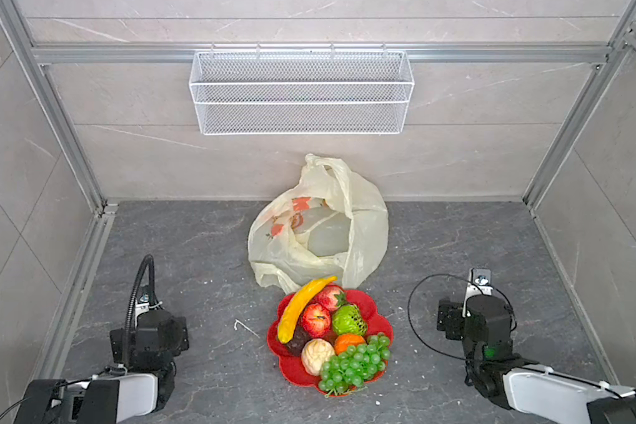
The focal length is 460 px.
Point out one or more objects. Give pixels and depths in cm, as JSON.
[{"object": "red fake apple", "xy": [316, 321], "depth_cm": 92.8}, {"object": "beige fake round fruit", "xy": [313, 354], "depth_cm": 87.5}, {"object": "green fake fruit", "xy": [348, 319], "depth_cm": 92.6}, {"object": "cream plastic bag orange print", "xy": [332, 224], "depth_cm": 117.2}, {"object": "green fake grape bunch", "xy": [352, 369], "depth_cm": 82.9}, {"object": "yellow fake banana", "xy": [288, 323], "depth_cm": 89.2}]
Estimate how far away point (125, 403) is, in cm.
58.3
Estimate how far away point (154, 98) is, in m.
1.022
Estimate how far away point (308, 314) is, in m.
0.941
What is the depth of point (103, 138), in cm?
110.3
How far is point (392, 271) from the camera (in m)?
1.085
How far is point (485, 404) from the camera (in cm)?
88.8
